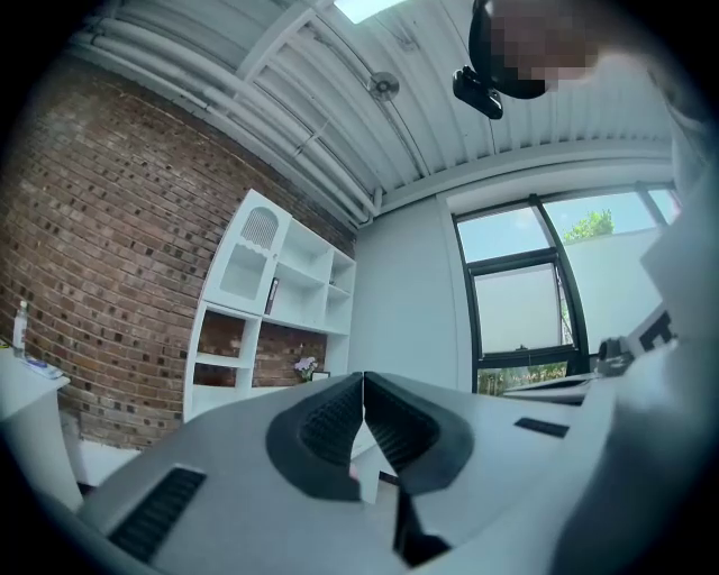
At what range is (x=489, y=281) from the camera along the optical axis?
1294 millimetres

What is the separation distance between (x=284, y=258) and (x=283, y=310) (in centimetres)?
37.1

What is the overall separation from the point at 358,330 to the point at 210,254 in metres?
1.33

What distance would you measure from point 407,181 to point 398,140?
46.9 centimetres

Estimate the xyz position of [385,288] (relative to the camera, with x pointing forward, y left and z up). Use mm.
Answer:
(1568, -247, -2)

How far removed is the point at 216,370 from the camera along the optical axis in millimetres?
736

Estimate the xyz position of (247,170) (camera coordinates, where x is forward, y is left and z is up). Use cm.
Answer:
(104.0, 88.4, 93.5)

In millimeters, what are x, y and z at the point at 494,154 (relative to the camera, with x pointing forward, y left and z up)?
(1134, -1328, 1312)

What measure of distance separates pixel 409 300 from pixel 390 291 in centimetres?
20.8

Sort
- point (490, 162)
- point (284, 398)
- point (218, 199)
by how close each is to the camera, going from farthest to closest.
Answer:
point (490, 162), point (218, 199), point (284, 398)

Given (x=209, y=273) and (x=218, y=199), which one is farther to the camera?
(x=218, y=199)

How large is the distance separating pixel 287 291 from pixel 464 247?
1639mm

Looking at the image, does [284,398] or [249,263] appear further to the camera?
[249,263]

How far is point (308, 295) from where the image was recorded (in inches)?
48.45

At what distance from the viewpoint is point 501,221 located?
1.33 meters

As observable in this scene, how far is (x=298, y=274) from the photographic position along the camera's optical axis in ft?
3.39

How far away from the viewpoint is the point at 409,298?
1.40 metres

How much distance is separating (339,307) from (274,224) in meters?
0.80

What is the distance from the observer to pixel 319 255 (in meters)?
1.33

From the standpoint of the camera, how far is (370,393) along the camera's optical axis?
0.325 feet

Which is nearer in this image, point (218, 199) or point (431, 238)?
point (218, 199)

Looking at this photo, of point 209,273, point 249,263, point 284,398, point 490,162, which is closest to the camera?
point 284,398

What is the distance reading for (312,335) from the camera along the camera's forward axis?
1352 millimetres
